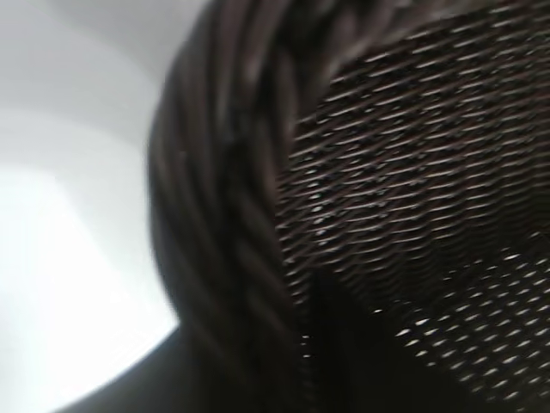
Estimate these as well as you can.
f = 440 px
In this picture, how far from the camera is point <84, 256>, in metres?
0.171 metres
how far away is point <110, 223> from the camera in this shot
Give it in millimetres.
171 millimetres
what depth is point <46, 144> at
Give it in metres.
0.155 metres
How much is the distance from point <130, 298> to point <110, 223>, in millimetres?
34 millimetres
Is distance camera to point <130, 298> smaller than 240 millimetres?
yes
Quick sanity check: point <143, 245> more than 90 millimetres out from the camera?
yes
